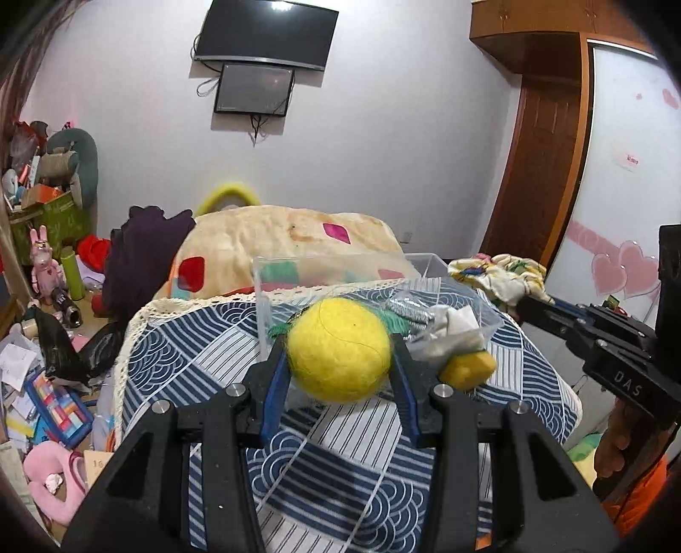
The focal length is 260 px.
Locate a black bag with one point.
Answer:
[64, 345]

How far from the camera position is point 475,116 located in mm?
1628

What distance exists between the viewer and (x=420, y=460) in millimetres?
184

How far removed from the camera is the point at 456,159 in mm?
1784

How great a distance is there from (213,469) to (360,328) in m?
0.076

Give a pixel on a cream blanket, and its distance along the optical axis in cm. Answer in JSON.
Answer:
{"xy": [272, 238], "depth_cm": 70.3}

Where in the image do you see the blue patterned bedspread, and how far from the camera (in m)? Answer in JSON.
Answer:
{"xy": [204, 353], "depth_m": 0.253}

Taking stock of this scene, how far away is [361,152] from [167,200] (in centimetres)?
122.9

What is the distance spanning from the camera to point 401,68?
1280 millimetres

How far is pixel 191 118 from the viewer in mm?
1070

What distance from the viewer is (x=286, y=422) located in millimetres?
207

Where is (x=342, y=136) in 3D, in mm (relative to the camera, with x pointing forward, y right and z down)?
(1439, 12, -844)

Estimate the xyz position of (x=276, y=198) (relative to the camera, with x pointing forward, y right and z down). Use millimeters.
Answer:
(1509, -388, -466)

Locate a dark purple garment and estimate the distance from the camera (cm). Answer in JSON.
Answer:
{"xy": [141, 251], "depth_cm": 52.7}

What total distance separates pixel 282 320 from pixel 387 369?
23.3 cm

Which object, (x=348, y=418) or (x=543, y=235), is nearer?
(x=348, y=418)

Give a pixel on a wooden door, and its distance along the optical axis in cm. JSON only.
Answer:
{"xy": [541, 169], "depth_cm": 154.7}

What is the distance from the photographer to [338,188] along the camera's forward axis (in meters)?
1.614

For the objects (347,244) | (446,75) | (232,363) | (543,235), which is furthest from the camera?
(543,235)

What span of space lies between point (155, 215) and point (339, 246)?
1.991 ft

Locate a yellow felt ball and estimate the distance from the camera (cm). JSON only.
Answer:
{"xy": [339, 349], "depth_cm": 9.6}

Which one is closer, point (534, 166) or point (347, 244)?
point (347, 244)

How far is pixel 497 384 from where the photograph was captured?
0.263m
